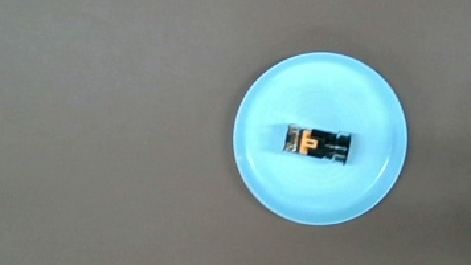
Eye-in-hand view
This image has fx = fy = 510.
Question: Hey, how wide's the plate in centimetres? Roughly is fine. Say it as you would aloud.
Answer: Nineteen centimetres

